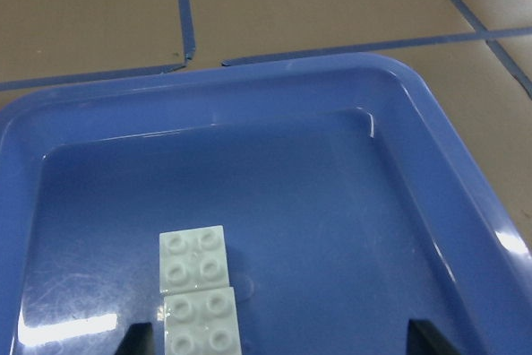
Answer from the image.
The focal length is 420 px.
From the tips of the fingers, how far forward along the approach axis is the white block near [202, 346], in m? 0.018 metres
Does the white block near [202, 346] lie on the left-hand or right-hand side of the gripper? Left
